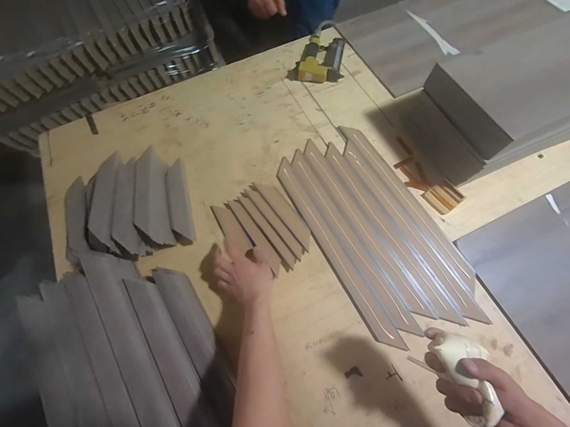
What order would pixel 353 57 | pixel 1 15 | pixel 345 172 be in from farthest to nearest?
pixel 1 15
pixel 353 57
pixel 345 172

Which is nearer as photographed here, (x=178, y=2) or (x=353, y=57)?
(x=353, y=57)

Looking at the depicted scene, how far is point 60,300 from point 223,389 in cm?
35.3

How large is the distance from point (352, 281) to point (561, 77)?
25.68 inches

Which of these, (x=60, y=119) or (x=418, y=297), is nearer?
(x=418, y=297)

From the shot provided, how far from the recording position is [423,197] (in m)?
0.620

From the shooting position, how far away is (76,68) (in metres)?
1.000

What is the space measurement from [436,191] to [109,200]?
30.88 inches

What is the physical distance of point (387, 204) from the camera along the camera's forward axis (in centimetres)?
60.6

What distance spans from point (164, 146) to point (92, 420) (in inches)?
24.31

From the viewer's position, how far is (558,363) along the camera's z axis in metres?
0.475

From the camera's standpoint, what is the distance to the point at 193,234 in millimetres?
563

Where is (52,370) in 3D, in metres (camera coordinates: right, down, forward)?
(-0.400, 0.271, 0.415)

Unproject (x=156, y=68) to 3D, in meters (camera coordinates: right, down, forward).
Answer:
(-0.624, -0.706, 1.176)

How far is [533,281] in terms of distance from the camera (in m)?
0.552

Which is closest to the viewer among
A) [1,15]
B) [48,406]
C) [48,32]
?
[48,406]

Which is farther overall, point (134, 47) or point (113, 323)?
point (134, 47)

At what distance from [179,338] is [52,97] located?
1.226 meters

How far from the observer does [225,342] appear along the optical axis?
20.07 inches

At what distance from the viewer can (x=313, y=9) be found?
95.6 cm

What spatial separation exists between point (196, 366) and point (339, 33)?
3.538 ft

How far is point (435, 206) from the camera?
0.608 metres

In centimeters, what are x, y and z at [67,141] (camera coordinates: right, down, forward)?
(-65.0, -21.5, 72.1)
